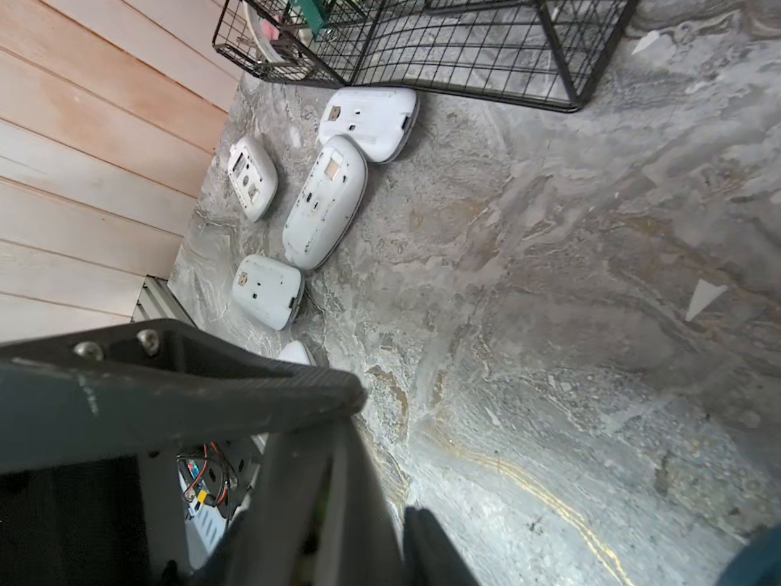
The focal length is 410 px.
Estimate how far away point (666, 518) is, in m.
0.180
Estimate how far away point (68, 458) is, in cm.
8.0
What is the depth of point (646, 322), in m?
0.198
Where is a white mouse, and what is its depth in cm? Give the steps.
Pixel: (319, 217)
Edges: (295, 265), (355, 146)
Size in the image = sqrt((355 - 295)**2 + (265 - 146)**2) = 133 px
True size ~ 10.9 cm
Distance = focal length * true size / size in the image = 410 * 10.9 / 133 = 33.6 cm
